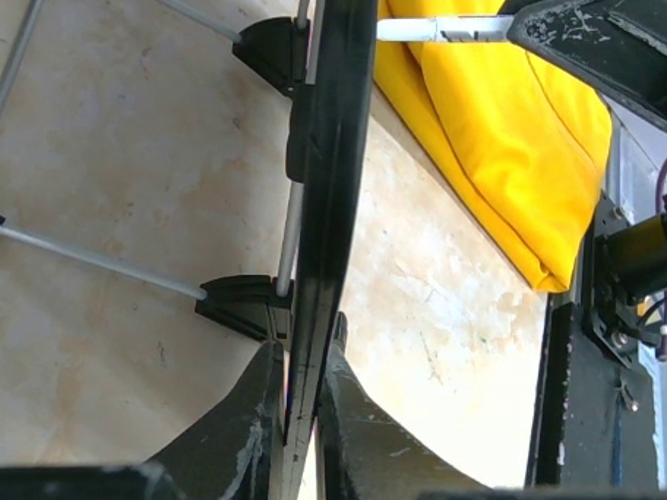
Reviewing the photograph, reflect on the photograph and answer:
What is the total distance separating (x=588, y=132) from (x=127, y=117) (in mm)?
442

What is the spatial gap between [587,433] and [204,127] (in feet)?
1.08

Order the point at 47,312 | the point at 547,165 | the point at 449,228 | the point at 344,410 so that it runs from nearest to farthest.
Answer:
1. the point at 344,410
2. the point at 47,312
3. the point at 449,228
4. the point at 547,165

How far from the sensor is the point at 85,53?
282 mm

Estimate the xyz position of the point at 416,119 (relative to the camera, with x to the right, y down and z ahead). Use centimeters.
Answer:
(5.5, -8.9, 43.9)

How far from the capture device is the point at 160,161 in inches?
11.31

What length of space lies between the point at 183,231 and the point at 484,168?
0.24 meters

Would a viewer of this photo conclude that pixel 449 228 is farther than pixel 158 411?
Yes

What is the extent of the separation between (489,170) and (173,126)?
23.3cm

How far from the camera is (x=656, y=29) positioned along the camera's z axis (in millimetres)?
247

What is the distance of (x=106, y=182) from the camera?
0.26 meters

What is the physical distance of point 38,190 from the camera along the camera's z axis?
0.24 metres

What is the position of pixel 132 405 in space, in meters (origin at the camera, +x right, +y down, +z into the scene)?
(-0.075, 0.058, 0.230)

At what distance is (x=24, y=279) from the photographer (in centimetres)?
22.1

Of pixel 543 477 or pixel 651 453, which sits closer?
pixel 543 477

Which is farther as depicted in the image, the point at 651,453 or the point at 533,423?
the point at 651,453

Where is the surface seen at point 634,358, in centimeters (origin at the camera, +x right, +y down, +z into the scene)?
(24.9, 9.1, 53.4)

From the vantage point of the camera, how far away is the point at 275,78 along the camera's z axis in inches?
14.03

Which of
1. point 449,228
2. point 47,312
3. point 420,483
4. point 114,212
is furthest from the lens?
point 449,228

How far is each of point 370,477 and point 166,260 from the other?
0.675 ft

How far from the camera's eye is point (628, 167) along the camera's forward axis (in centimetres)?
74.2

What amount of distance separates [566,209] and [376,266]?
0.21 meters

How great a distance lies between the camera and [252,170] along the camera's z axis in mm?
326
